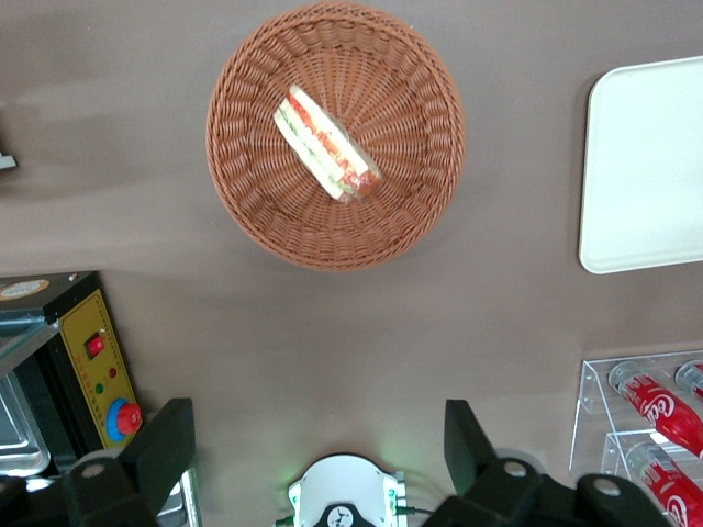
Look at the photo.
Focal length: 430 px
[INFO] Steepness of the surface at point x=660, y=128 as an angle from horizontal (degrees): 0°
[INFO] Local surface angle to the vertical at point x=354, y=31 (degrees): 24°
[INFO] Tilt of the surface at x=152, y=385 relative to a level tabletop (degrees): 0°
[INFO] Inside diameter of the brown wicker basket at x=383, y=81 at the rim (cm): 27.1 centimetres
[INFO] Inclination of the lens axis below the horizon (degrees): 69°
